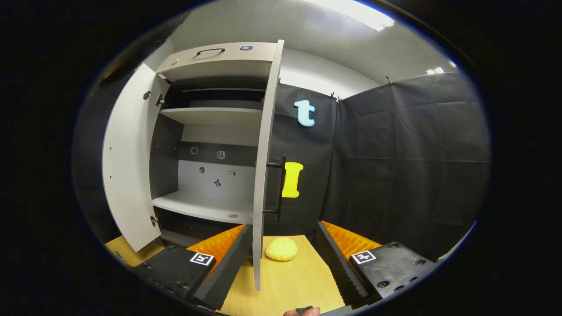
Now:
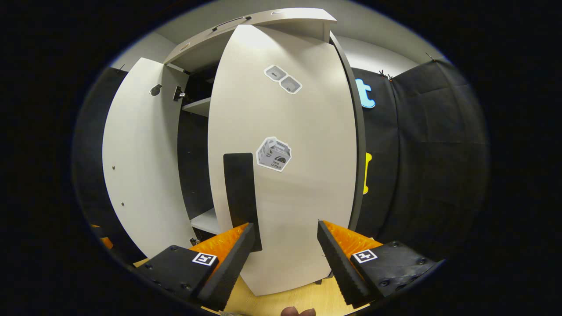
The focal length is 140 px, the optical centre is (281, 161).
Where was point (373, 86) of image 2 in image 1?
[318, 107]
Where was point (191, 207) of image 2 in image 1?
[153, 190]
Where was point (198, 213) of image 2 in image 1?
[159, 195]
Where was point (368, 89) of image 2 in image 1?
[311, 110]
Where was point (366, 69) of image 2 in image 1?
[319, 90]
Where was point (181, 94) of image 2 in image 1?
[162, 100]
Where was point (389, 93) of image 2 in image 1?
[332, 114]
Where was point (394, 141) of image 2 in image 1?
[327, 155]
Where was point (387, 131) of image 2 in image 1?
[321, 146]
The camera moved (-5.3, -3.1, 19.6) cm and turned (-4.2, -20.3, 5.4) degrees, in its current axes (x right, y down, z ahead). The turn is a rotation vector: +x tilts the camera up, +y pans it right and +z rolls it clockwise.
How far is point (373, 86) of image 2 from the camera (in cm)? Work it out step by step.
Same point in image 1: (318, 107)
Lens distortion: too large to triangulate
Depth ≈ 80.4 cm
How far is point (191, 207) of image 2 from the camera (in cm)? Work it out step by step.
Same point in image 1: (153, 190)
Lens distortion: too large to triangulate
Depth ≈ 39.6 cm
